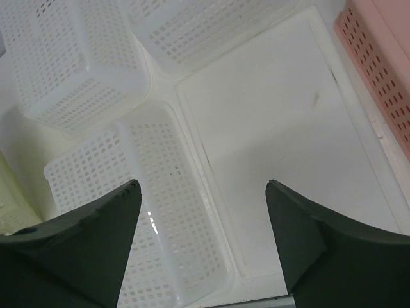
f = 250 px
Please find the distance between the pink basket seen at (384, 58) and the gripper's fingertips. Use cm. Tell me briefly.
22.8 cm.
